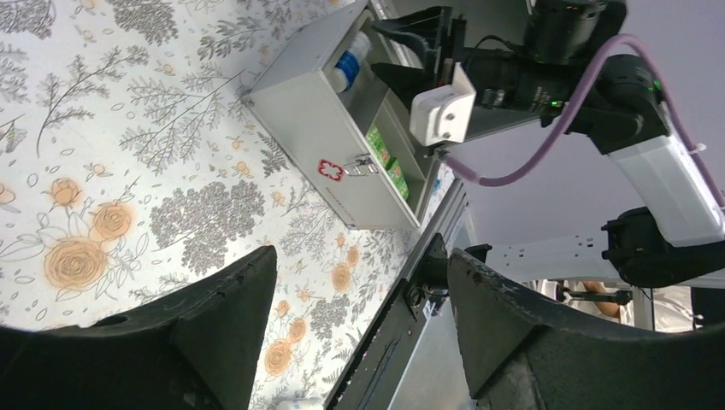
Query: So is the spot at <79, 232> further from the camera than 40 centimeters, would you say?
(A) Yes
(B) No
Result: B
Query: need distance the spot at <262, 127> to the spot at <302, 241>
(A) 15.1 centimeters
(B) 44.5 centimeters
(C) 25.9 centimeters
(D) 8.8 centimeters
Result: A
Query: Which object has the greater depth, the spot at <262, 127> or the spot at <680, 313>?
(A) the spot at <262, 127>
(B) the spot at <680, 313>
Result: B
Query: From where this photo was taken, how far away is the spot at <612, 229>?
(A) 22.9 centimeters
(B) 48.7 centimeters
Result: B
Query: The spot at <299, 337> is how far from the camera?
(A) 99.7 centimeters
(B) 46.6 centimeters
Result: B
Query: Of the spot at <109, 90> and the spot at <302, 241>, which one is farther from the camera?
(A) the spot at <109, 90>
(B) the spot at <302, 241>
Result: B
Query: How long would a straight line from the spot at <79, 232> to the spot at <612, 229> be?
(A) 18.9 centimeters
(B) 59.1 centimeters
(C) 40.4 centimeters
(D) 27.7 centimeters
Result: B
